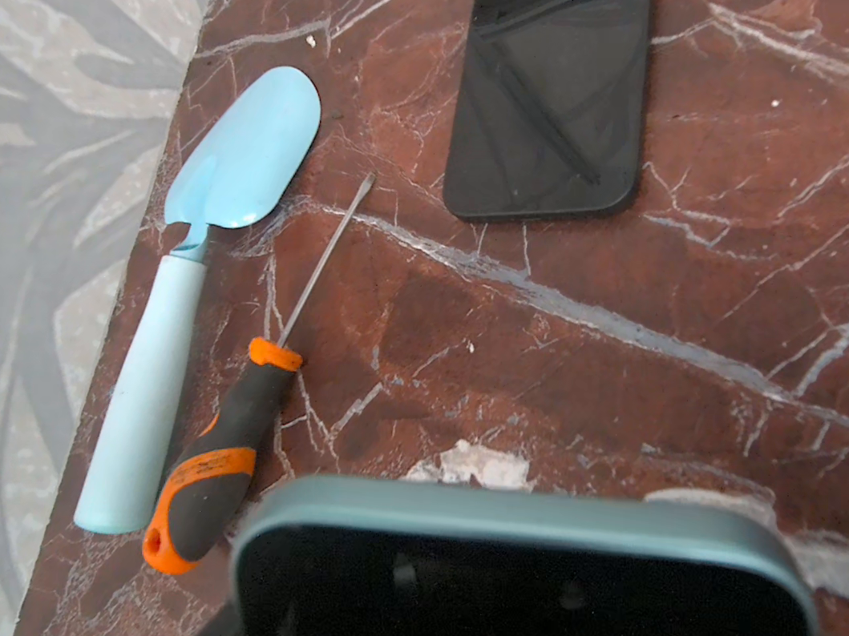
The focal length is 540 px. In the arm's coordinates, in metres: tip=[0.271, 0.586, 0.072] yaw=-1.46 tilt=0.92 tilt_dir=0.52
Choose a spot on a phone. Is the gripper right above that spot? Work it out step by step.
Phone: at (544, 155)
Going straight down, the gripper lands at: (607, 550)
Gap right in the image ≈ -0.014 m
Gap up in the image ≈ 0.113 m
Image right, in the arm's axes = (cos(yaw), sin(yaw)) = (cos(-1.46), sin(-1.46)) = (0.111, -0.994)
Image up, in the arm's axes = (-sin(yaw), cos(yaw)) = (0.994, 0.111)
Move = gap right * image right + gap up * image up = -0.014 * (0.111, -0.994) + 0.113 * (0.994, 0.111) = (0.111, 0.026) m
Goal = tip + move = (0.271, 0.586) + (0.111, 0.026) = (0.382, 0.612) m
Length of the move = sqrt(0.111^2 + 0.026^2) = 0.114 m
Lined up (within 0.02 m)? 0.114 >= 0.02, so no
